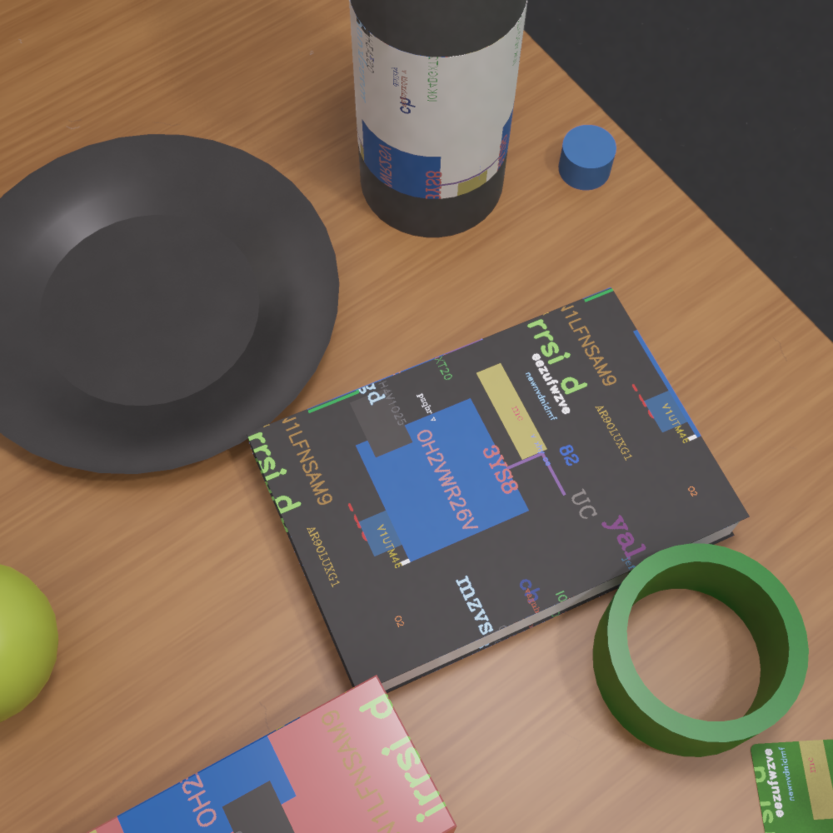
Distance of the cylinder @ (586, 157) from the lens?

Approx. 68.5 centimetres.

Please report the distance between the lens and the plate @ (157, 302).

Approx. 66.3 centimetres.

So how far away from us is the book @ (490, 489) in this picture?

Approx. 58.9 centimetres.

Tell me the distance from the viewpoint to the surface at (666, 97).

Approx. 187.1 centimetres.

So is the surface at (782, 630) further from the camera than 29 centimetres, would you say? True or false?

True.

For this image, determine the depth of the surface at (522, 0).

Approx. 54.6 centimetres.

